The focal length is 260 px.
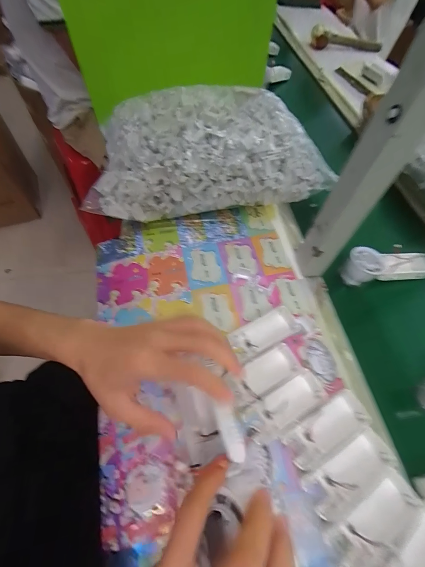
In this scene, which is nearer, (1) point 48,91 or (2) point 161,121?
(2) point 161,121

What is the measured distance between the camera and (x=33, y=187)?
1495mm

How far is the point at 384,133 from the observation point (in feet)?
0.848

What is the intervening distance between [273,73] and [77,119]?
689 mm

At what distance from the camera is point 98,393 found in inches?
9.15

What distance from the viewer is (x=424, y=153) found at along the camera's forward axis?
1.880 feet

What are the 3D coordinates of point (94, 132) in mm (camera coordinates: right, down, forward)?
(-407, -518, 896)

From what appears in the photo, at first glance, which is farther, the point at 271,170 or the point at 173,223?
the point at 173,223

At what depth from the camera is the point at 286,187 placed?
0.466m

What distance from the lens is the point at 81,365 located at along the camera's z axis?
0.768 feet

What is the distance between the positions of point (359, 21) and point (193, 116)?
4.567ft

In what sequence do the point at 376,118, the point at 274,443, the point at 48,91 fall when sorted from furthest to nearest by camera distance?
the point at 48,91
the point at 274,443
the point at 376,118

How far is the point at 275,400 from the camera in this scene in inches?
13.58

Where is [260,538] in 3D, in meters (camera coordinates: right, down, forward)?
(0.028, 0.151, 0.154)

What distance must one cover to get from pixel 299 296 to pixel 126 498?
36.0cm

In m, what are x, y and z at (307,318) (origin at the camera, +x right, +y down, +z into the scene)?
(0.153, 0.056, 0.420)

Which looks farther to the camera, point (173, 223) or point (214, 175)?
point (173, 223)

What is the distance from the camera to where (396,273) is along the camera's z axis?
1.484ft

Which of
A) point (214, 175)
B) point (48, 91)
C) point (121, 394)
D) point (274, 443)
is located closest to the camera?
point (121, 394)

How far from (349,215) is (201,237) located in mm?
253

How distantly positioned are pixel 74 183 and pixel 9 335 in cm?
124.1

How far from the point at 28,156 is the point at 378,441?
6.380 feet

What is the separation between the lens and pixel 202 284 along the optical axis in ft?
1.453
